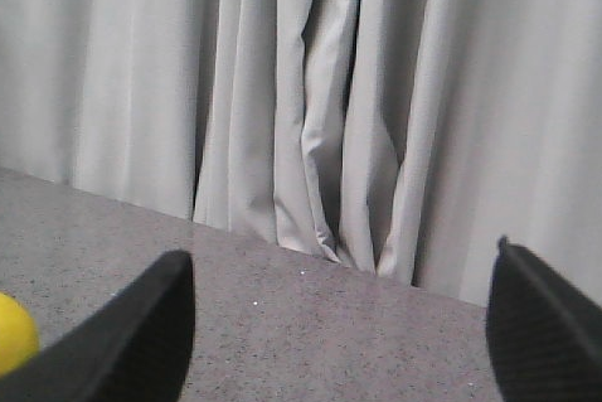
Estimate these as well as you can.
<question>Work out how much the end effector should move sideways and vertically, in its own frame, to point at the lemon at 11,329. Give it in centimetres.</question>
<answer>21 centimetres to the left and 18 centimetres down</answer>
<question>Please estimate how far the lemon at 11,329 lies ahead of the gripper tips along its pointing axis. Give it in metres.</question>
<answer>About 0.22 metres</answer>
